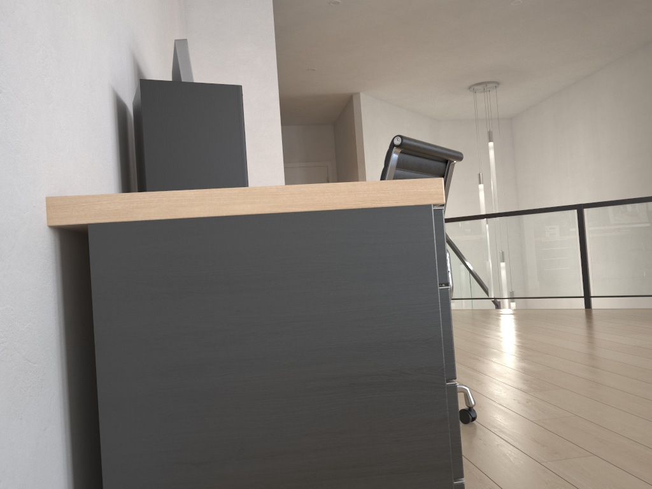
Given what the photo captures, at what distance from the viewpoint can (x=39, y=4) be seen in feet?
2.73

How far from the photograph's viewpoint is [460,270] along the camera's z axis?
20.2 feet

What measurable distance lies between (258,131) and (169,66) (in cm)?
130

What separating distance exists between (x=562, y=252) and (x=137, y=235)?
5354mm

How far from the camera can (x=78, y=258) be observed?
3.12ft

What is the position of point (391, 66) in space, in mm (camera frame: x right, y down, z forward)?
(722, -1950, 6187)

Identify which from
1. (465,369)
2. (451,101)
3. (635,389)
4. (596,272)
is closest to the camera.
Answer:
(635,389)

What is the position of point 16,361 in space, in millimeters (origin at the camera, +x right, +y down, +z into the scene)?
(-366, 139, 669)

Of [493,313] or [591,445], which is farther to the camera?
[493,313]

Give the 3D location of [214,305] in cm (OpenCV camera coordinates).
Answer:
(-17, 9, 84)

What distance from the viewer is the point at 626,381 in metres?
2.52

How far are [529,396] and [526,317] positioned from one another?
2814 millimetres

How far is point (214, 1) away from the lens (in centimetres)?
386

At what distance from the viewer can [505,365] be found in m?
3.03

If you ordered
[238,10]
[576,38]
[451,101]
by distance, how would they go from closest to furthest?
[238,10] → [576,38] → [451,101]

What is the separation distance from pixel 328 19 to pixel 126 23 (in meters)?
3.61

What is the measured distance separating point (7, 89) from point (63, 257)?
273mm

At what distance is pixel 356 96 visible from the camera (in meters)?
7.10

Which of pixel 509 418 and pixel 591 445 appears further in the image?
pixel 509 418

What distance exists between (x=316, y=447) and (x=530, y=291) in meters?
5.28

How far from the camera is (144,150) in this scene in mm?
1291

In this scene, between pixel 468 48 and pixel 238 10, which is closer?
pixel 238 10

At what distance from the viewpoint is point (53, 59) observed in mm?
886
